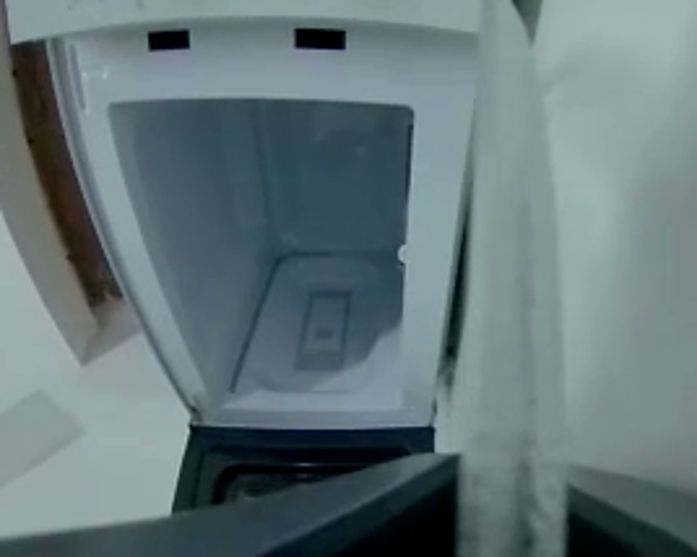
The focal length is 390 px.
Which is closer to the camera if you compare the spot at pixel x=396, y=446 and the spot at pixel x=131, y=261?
The spot at pixel x=131, y=261 is the nearer one.
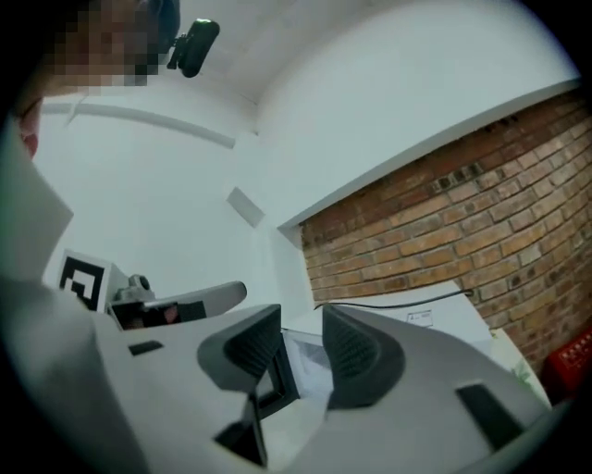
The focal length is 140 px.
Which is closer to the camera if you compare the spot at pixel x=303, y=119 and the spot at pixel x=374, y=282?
The spot at pixel x=374, y=282 is the nearer one.
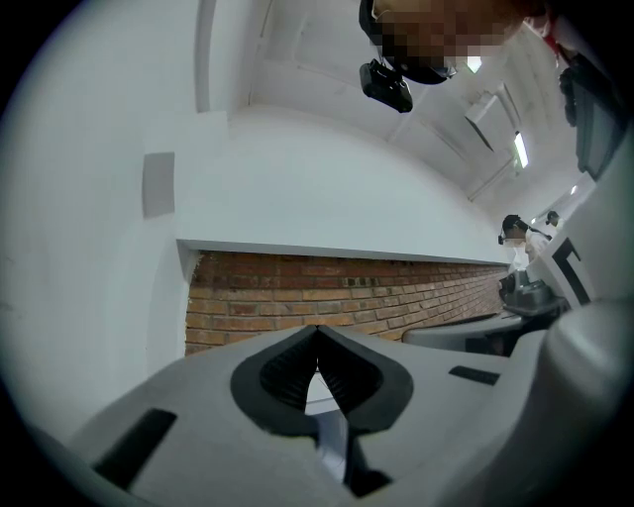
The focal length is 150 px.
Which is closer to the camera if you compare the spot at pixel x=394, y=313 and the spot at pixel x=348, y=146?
The spot at pixel x=394, y=313 is the nearer one.
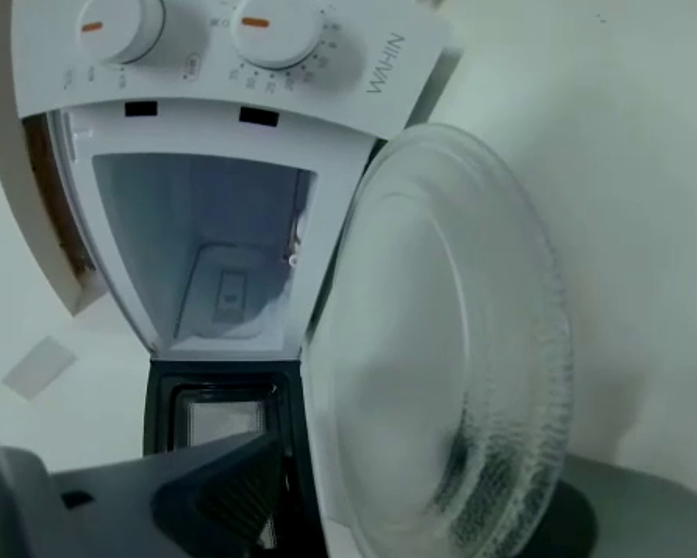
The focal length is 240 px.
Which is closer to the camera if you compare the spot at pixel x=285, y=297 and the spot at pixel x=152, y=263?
The spot at pixel x=152, y=263 is the nearer one.
